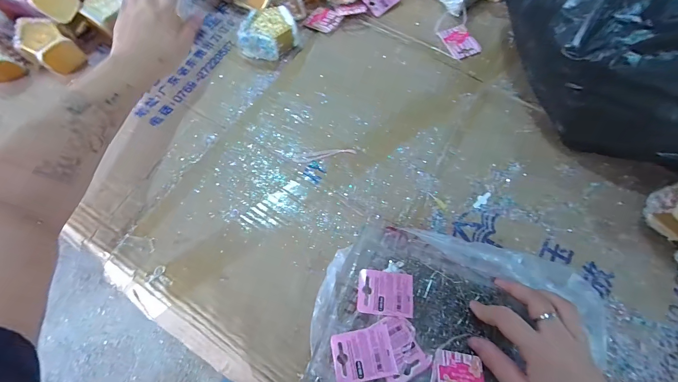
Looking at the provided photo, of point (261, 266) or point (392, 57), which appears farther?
point (392, 57)

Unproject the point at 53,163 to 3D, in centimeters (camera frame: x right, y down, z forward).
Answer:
(-27.3, -2.6, 29.3)

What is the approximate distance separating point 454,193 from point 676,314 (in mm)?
268

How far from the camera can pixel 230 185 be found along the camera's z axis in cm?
39.9

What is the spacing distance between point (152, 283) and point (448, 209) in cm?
36.5

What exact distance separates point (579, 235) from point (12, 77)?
2.698 feet

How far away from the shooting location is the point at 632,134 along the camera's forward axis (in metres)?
0.361

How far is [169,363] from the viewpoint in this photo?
959mm

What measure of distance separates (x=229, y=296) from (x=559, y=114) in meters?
0.467

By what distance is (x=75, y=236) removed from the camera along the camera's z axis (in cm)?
38.4

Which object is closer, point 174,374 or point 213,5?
point 213,5

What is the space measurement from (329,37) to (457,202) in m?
0.325

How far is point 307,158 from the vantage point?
41.4 centimetres

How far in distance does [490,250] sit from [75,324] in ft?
4.128

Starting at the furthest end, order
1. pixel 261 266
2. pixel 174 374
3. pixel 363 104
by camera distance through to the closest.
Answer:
1. pixel 174 374
2. pixel 363 104
3. pixel 261 266

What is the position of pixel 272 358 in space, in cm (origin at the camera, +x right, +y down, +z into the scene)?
(-7.2, 18.1, 33.0)

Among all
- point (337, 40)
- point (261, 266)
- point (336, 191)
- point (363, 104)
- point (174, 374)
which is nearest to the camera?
point (261, 266)

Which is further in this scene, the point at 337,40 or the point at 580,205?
the point at 337,40

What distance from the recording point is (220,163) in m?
0.415

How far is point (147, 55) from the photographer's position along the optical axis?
15.53 inches

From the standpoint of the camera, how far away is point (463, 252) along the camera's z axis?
1.153ft

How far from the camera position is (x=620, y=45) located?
0.307 m

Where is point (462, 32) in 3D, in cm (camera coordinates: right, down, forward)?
(19.7, -25.2, 48.8)
